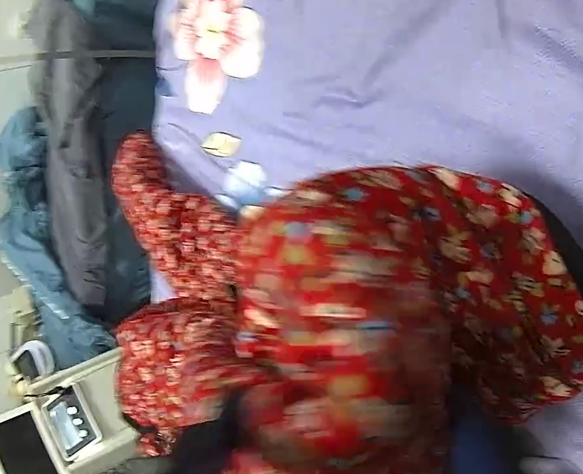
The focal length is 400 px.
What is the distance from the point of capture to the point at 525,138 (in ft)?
0.560

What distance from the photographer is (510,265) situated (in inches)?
5.05

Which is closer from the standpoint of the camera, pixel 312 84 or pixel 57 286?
pixel 312 84

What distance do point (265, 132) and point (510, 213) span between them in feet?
0.792

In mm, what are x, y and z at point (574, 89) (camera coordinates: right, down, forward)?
(126, -74, 143)

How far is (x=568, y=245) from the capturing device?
0.118 meters

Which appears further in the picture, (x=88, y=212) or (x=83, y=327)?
(x=83, y=327)

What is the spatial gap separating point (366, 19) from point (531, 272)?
0.609 feet

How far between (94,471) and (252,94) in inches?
50.85

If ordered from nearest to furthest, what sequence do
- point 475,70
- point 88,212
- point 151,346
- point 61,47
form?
point 475,70 → point 151,346 → point 61,47 → point 88,212

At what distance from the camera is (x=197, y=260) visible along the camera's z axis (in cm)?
39.0

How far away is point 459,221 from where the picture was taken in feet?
0.427

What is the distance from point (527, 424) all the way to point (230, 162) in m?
0.330

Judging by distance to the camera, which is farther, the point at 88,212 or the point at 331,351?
the point at 88,212

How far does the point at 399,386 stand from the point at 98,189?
0.985 m

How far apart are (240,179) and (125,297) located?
4.253 feet

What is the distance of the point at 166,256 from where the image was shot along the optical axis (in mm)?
418

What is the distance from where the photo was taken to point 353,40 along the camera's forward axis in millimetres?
238

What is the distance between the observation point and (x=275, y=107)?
1.027 feet

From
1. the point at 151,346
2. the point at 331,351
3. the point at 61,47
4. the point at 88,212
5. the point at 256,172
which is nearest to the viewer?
the point at 331,351

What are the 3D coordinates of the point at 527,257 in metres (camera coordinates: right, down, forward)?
(0.083, 0.006, 0.124)

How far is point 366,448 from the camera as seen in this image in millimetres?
103

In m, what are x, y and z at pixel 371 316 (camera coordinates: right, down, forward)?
(0.023, 0.022, 0.110)
